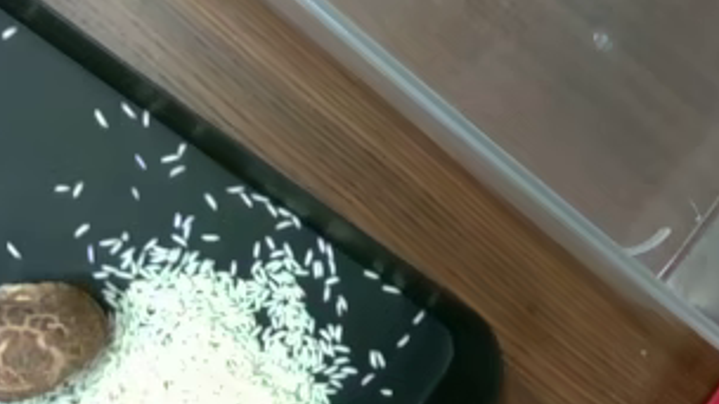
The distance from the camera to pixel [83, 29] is 30.9 cm.
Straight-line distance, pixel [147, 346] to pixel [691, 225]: 23.2 cm.
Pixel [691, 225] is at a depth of 32.3 cm.
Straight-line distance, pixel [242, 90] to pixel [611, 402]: 20.2 cm.
